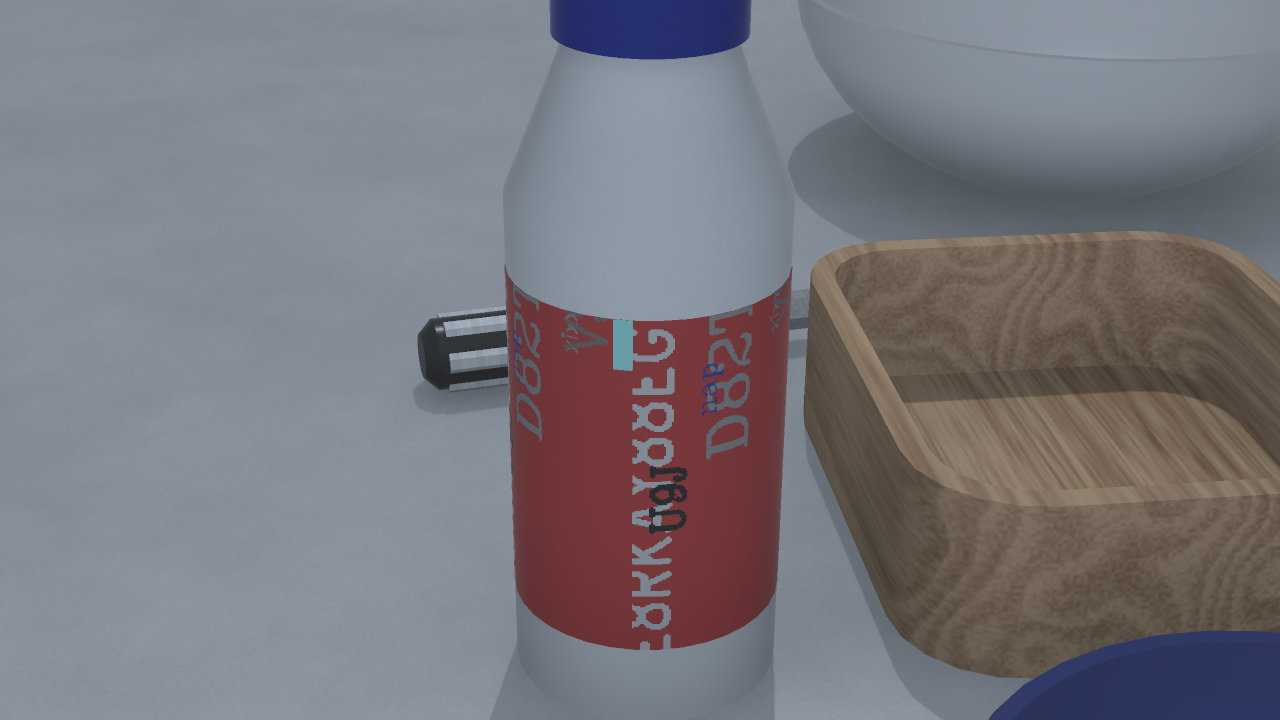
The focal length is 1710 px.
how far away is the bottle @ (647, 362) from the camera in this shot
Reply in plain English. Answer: From where the picture was taken, the bottle @ (647, 362) is about 0.256m away.
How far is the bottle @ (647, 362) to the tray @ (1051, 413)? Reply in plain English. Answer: The tray @ (1051, 413) lies at a distance from the bottle @ (647, 362) of about 0.153m.
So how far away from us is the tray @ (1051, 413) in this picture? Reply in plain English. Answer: The distance from the camera to the tray @ (1051, 413) comes out to 0.379m.
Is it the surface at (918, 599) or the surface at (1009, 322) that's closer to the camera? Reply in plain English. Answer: Out of the surface at (918, 599) and the surface at (1009, 322), closest to the camera is the surface at (918, 599).
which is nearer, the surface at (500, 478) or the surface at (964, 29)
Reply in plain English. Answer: Out of the surface at (500, 478) and the surface at (964, 29), closest to the camera is the surface at (500, 478).
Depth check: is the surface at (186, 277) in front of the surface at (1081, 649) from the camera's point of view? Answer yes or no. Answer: No
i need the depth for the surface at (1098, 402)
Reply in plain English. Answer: Measured from the camera, the surface at (1098, 402) is 0.384m away.
